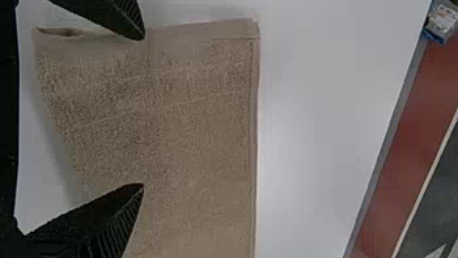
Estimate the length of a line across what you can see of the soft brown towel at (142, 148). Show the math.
True span ≈ 17.1 cm
Edges: (70, 152), (255, 144)
Apparent span = √((255 - 70)² + (152 - 144)²) = 185 px
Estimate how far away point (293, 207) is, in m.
0.404
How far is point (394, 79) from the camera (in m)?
0.394
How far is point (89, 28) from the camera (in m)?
0.196
